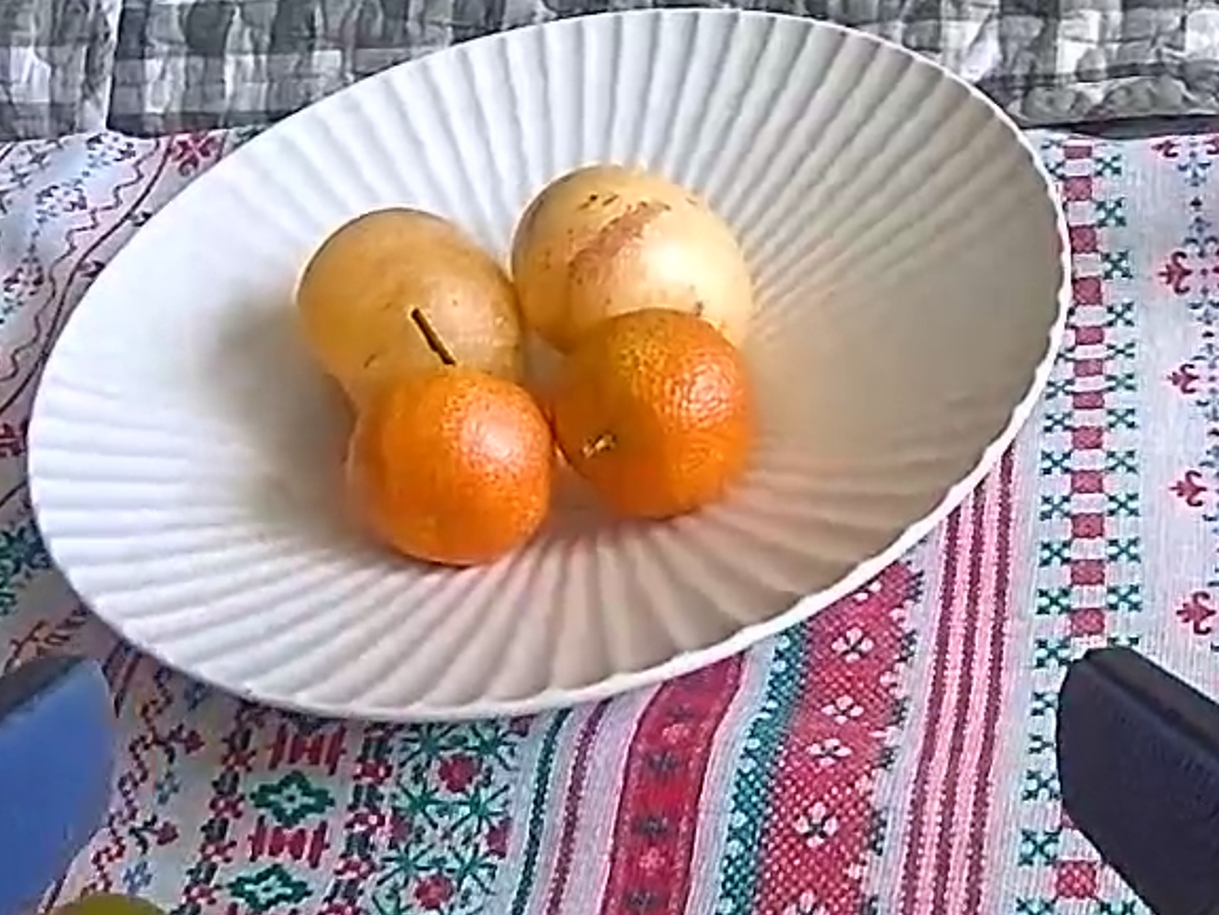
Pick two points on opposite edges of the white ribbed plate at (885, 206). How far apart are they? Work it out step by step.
True size ~ 20.4 cm
Edges: (47, 542), (1049, 188)
Size in pixels = sqrt((1049 - 47)**2 + (542 - 188)**2) = 1063 px
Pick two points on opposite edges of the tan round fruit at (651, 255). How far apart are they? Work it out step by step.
True size ~ 4.5 cm
Edges: (512, 260), (742, 252)
Size in pixels = sqrt((742 - 512)**2 + (260 - 252)**2) = 230 px
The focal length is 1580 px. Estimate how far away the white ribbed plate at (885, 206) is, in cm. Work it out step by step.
Depth = focal length * true size / size in pixels = 1580 * 20.4 / 1063 = 30.3 cm
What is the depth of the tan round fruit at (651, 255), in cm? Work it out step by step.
Depth = focal length * true size / size in pixels = 1580 * 4.5 / 230 = 30.9 cm
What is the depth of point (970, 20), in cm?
36.3
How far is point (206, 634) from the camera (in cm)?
26.2
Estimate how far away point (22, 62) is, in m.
0.47
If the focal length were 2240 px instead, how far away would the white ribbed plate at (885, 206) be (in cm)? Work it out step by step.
Depth = focal length * true size / size in pixels = 2240 * 20.4 / 1063 = 43.0 cm
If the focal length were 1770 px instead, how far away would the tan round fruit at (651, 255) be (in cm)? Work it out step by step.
Depth = focal length * true size / size in pixels = 1770 * 4.5 / 230 = 34.6 cm
